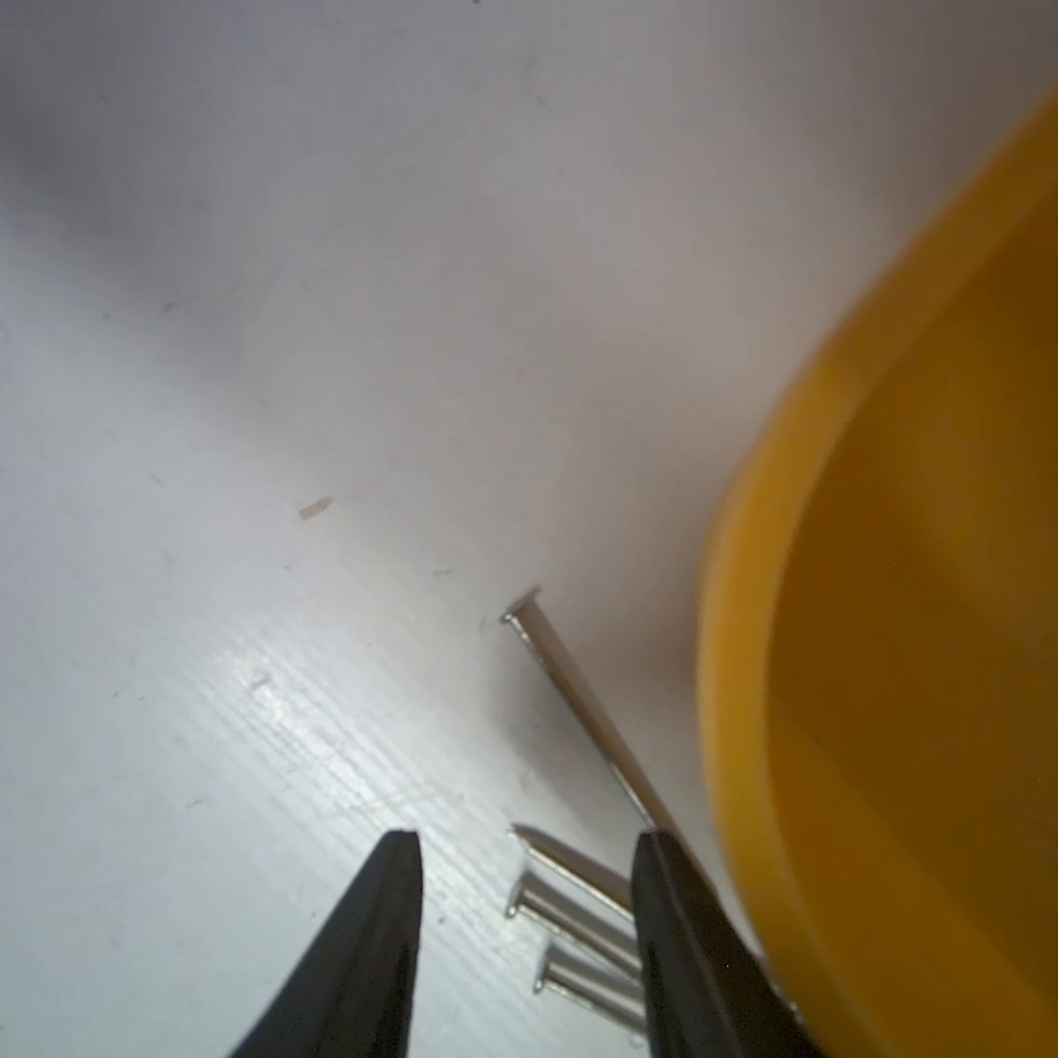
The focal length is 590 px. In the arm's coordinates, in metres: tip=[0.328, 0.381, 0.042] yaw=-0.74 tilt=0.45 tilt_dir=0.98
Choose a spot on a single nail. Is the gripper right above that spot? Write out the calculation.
Single nail: at (579, 696)
Where the gripper would land: (538, 785)
Error right in the picture ≈ 0.008 m
Error up in the picture ≈ 0.018 m
Picture right, in the arm's axes = (cos(yaw), sin(yaw)) = (cos(-0.74), sin(-0.74)) = (0.738, -0.674)
Picture up, in the arm's axes = (-sin(yaw), cos(yaw)) = (0.674, 0.738)
Move = error right × picture right + error up × picture up = 0.008 × (0.738, -0.674) + 0.018 × (0.674, 0.738) = (0.018, 0.008) m
Target = tip + move = (0.328, 0.381) + (0.018, 0.008) = (0.346, 0.389) m
Length of the move = √(0.018² + 0.008²) = 0.01970 m
Lined up (within 0.02 m)? 0.01970 < 0.02, so yes
